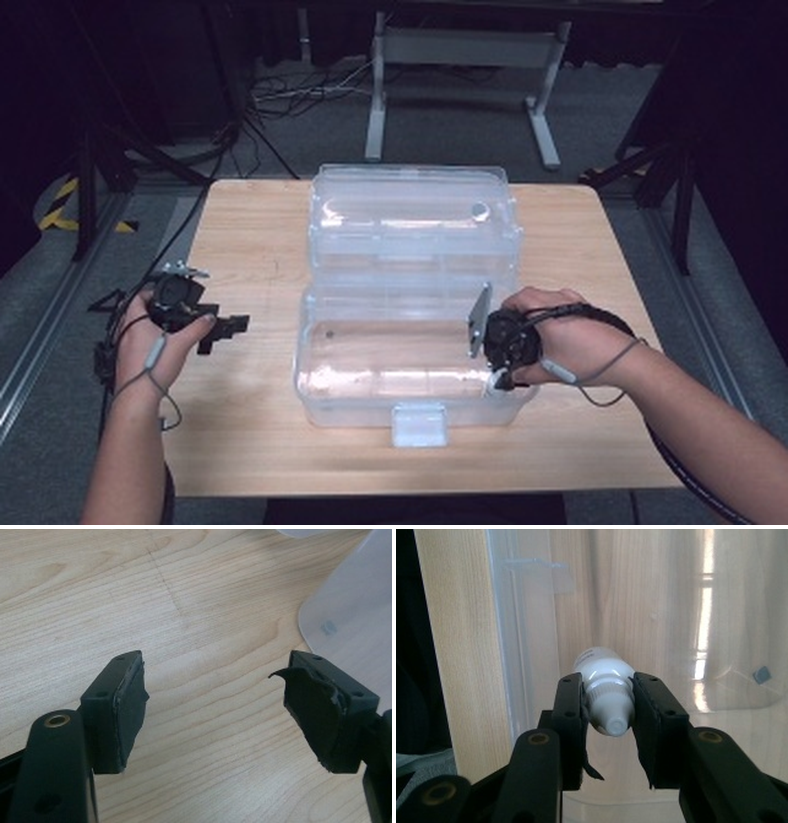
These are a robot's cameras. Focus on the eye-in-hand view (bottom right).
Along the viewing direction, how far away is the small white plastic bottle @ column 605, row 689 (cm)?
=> About 9.6cm from the camera.
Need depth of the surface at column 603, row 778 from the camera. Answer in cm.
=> Its depth is about 21.1cm.
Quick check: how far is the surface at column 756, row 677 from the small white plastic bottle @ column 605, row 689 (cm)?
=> Estimated: 15.4cm.
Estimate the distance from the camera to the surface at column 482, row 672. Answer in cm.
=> Depth: 19.2cm.
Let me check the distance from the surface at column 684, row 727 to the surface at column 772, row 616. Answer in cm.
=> Approximately 16.2cm.
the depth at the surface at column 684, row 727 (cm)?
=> 7.4cm, roughly.
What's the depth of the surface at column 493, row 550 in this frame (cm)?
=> The depth is 17.4cm.
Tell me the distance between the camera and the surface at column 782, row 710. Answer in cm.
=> Its depth is about 20.4cm.
